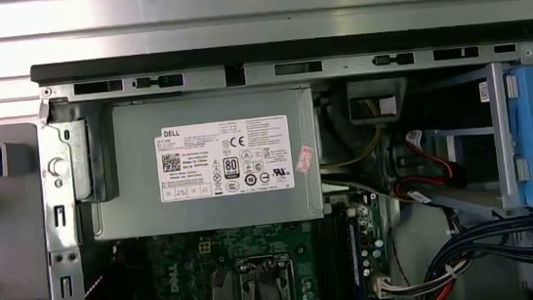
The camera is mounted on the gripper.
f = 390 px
**Measure the width of the power supply at (210, 165) from the image. Use a full sentence.**
Side to side, the width of the power supply at (210, 165) is about 0.078 m.

**How far is the power supply at (210, 165) from where the picture was taken? Use a full sentence.**
From the lens, the power supply at (210, 165) is about 0.224 m away.

**how long the power supply at (210, 165) in real life
Use a full sentence.**
Along its longest axis, the power supply at (210, 165) measures 0.116 m.

